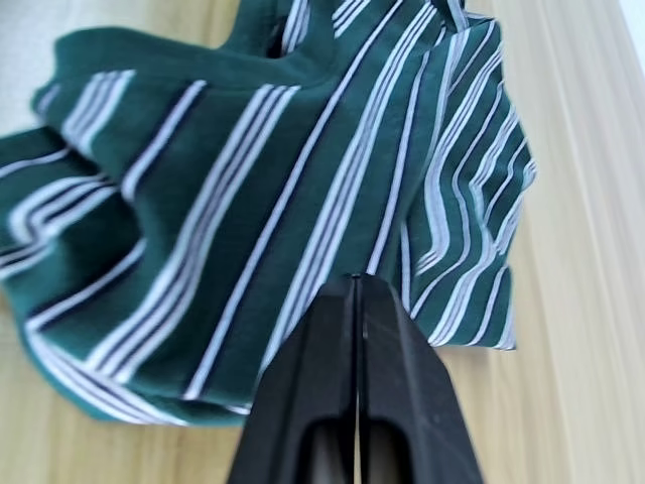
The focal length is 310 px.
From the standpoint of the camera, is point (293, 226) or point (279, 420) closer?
point (279, 420)

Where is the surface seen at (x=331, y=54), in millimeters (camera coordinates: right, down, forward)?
(1, -110, 166)

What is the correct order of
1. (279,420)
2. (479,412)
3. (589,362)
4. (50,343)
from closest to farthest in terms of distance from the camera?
(279,420), (50,343), (479,412), (589,362)

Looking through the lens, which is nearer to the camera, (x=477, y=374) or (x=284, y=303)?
(x=284, y=303)

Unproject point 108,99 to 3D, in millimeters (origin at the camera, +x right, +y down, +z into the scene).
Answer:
(-87, -63, 120)

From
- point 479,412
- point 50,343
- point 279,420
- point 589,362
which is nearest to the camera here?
point 279,420

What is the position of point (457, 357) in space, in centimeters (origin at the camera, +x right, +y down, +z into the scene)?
(7.7, 5.9, 18.5)

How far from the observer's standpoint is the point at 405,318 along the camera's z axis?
0.228ft

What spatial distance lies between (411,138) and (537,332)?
188 mm

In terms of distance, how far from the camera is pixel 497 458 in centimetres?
19.3

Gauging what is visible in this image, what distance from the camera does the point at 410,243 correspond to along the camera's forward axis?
170 mm

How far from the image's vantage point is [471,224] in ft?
0.658

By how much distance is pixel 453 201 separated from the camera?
0.197 metres

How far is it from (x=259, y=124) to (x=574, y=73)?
1.527 ft

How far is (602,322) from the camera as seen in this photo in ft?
1.025

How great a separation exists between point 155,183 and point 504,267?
0.218 m

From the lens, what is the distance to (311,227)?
142mm

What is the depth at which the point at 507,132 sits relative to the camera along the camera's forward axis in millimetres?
255

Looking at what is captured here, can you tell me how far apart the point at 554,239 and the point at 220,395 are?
32.1cm

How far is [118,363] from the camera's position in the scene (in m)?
0.112

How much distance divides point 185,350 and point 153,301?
0.074 feet

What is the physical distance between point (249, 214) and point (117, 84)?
71 mm
